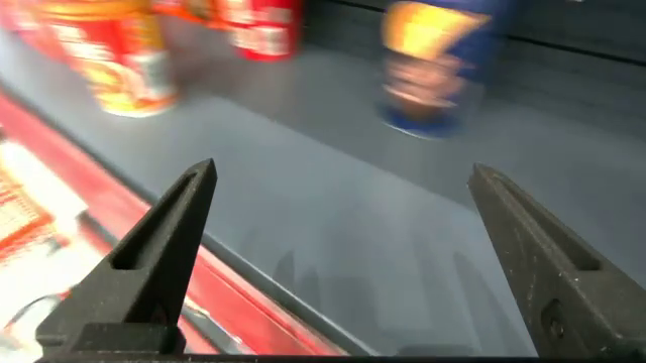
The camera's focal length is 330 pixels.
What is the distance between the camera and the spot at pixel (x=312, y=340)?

It's 16.9 cm away.

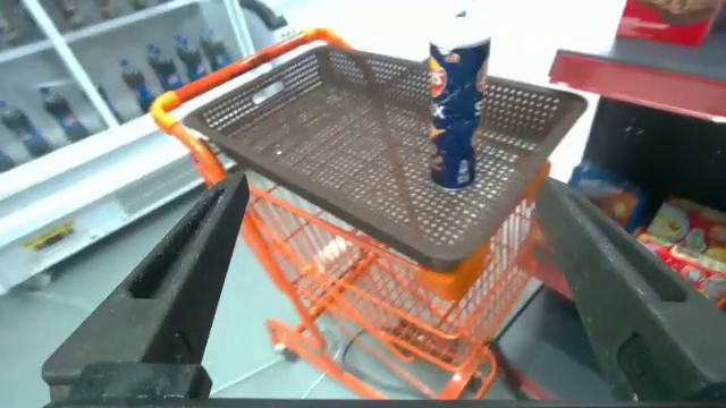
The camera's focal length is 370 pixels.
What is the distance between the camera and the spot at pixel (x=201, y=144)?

It's 58.1 cm away.

